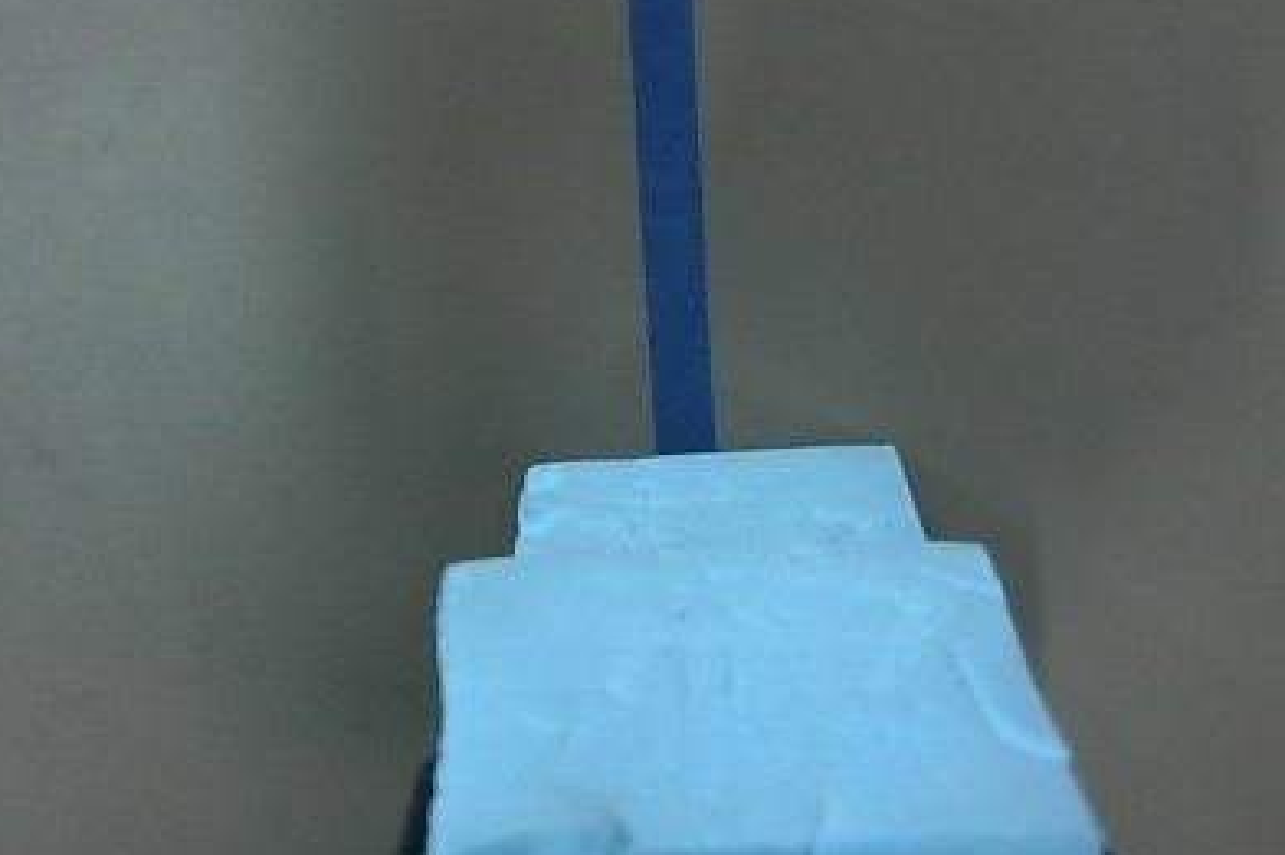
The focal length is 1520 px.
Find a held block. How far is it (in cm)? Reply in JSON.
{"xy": [758, 820], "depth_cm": 13.9}
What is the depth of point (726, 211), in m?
0.242
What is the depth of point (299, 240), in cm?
24.6
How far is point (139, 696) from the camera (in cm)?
26.7
